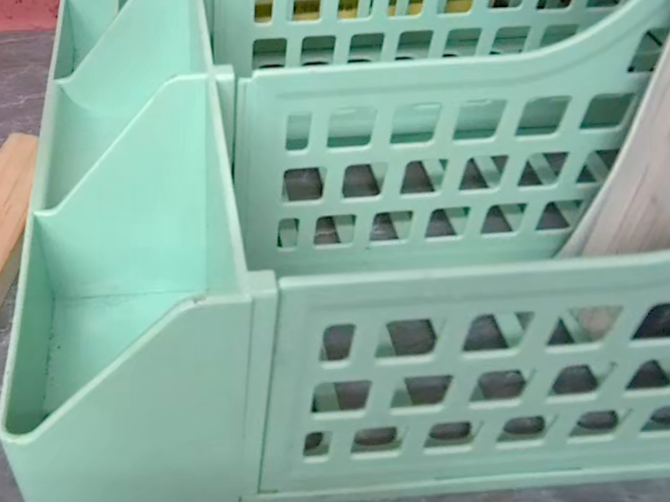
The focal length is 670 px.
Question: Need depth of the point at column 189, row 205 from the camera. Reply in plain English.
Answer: The distance between the lens and the point at column 189, row 205 is 8.8 inches.

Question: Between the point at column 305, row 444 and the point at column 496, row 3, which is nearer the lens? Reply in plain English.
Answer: Depth-wise, of the point at column 496, row 3 and the point at column 305, row 444, the nearer is the point at column 305, row 444.

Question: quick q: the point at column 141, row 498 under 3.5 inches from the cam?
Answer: No

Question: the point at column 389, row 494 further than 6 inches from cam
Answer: Yes

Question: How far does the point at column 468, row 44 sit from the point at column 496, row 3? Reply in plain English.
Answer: Measured point to point, the point at column 496, row 3 and the point at column 468, row 44 are 0.7 inches apart.

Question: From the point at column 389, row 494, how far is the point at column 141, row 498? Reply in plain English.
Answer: The distance separating the point at column 389, row 494 and the point at column 141, row 498 is roughly 2.9 inches.

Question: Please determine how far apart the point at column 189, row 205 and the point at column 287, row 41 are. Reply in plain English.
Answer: The point at column 287, row 41 lies at a distance from the point at column 189, row 205 of about 3.9 inches.

